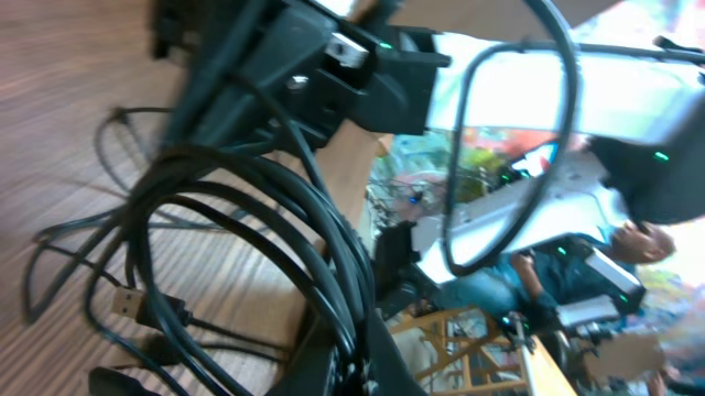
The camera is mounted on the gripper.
Say the depth of the spot at (x=114, y=95).
(1) 35.0 cm
(2) 60.9 cm
1

From this vantage point, how far off is the spot at (x=252, y=162)?
(1) 5.5 cm
(2) 9.0 cm
(3) 14.6 cm
2

Compared with the spot at (x=629, y=135), is the spot at (x=422, y=271) farther from the camera?
(1) No
(2) Yes
2

Please compute the straight-line distance between the spot at (x=252, y=162) and the spot at (x=114, y=95).
(1) 16.0 cm
(2) 34.9 cm
2

